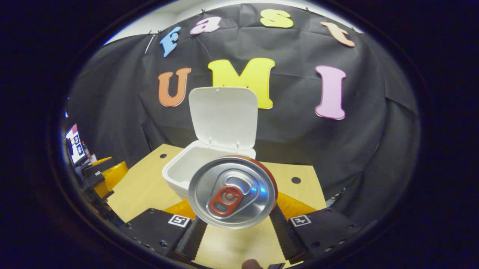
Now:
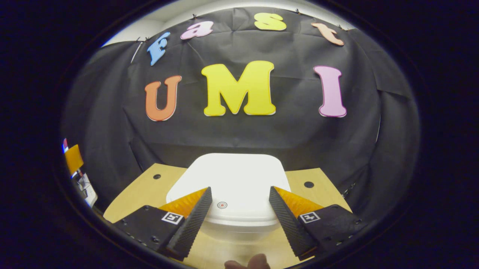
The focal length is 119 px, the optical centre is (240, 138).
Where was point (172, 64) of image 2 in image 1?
[183, 57]
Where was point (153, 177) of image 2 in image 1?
[160, 156]
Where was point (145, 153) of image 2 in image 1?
[156, 134]
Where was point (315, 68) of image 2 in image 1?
[317, 68]
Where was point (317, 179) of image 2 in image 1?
[305, 176]
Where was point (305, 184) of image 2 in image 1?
[292, 179]
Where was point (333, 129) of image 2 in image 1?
[330, 130]
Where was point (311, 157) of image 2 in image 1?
[304, 154]
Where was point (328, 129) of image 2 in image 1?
[324, 130]
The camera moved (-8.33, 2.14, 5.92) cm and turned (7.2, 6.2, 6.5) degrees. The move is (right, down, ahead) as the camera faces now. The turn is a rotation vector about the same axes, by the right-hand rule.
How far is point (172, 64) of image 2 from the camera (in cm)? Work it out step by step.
In image 1: (183, 57)
Lens distortion: too large to triangulate
Depth ≈ 48.6 cm
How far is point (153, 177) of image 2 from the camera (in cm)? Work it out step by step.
In image 1: (160, 156)
Lens distortion: too large to triangulate
Depth ≈ 54.0 cm
